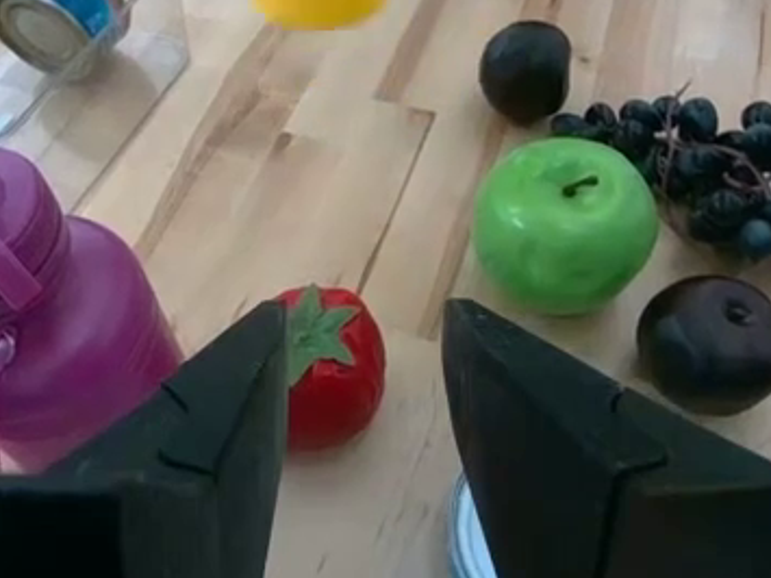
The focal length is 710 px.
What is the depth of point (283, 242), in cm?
39.0
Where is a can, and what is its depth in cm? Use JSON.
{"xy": [55, 3], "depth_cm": 43.2}
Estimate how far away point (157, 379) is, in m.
0.24
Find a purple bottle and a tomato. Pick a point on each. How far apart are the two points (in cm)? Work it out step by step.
Purple bottle: at (46, 337), depth ≈ 19.6 cm
Tomato: at (335, 368), depth ≈ 27.4 cm
Gap across the image ≈ 8.8 cm
Depth gap = 27.4 - 19.6 = 7.8 cm
Total distance = √(gap across the image² + depth gap²) = √(8.8² + 7.8²) = 11.8 cm
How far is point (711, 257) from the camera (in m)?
0.35
